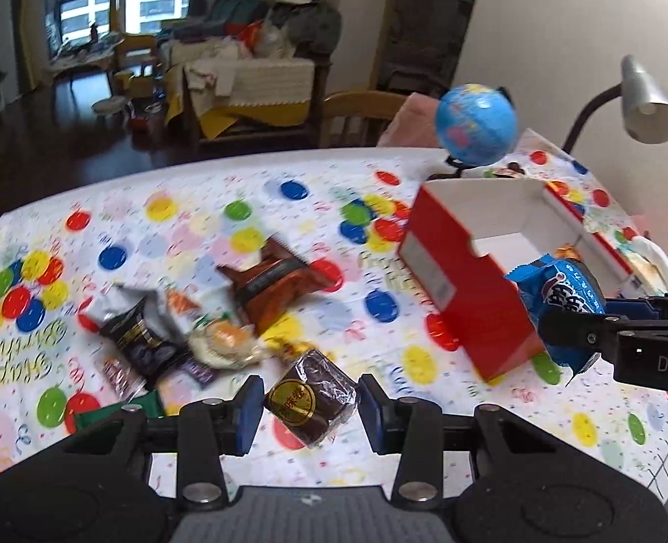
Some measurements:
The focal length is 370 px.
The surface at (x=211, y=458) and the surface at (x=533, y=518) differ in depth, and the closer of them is the surface at (x=533, y=518).
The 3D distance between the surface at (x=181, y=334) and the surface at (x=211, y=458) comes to ten inches.
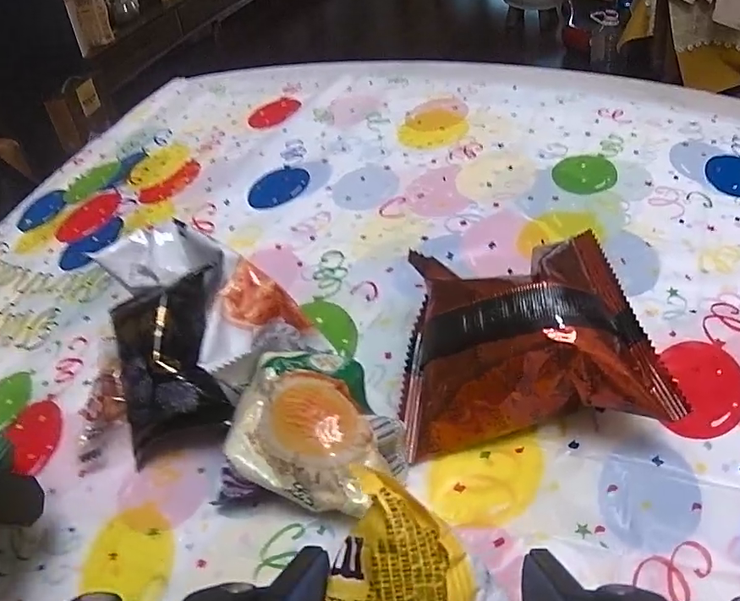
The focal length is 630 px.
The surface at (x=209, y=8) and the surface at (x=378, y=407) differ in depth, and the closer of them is the surface at (x=378, y=407).
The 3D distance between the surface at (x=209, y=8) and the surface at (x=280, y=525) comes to one hundred twenty-two inches.
